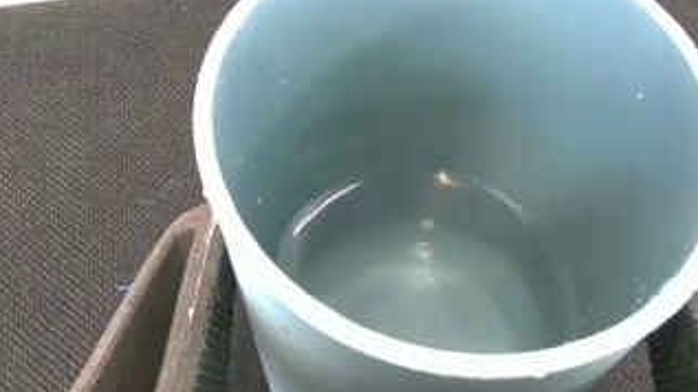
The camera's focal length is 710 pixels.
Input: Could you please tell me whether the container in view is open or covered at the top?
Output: It is open at the top, with nothing covering it.
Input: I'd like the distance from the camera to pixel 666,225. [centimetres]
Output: 9.2cm.
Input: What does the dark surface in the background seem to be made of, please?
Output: It seems to be made of a woven, fabric-like material.
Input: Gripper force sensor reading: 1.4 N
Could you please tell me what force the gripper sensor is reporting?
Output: 1.4 N
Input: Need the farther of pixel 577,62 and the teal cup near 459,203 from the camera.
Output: That would be the teal cup near 459,203.
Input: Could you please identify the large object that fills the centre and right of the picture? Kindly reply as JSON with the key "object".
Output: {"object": "light blue cup"}
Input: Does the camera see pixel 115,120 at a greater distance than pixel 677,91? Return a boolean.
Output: true
